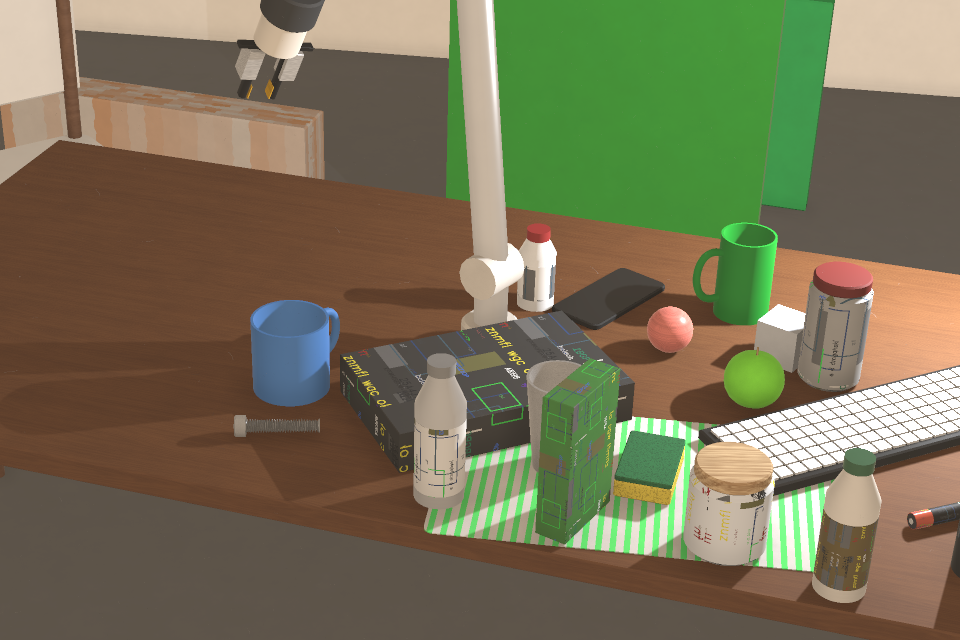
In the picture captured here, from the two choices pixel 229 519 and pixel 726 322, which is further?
pixel 229 519

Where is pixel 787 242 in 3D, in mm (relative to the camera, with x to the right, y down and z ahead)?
(749, -189, 4117)

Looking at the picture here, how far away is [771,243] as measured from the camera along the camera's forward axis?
6.942 ft

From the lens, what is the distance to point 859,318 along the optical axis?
77.61 inches

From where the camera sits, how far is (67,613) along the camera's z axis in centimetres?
281.2

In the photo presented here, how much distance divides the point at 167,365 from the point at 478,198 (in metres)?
0.425

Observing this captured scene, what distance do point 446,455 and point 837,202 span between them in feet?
9.120

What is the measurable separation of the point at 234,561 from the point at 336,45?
8.462 ft

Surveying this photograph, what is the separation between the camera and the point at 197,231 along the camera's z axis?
92.50 inches

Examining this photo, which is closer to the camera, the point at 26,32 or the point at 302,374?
the point at 302,374

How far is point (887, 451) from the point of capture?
6.180 feet

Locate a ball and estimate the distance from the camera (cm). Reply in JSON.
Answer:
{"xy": [670, 329], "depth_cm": 205.7}

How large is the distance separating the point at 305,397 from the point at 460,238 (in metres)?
0.479

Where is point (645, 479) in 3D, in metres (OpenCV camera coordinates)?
(0.176, 0.170, 1.799)

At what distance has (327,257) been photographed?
2.292 metres

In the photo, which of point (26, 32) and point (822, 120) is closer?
point (26, 32)

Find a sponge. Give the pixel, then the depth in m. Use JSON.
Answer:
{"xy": [649, 467], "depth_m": 1.819}

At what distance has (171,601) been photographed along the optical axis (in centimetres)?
284.7

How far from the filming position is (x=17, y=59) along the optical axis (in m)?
3.257
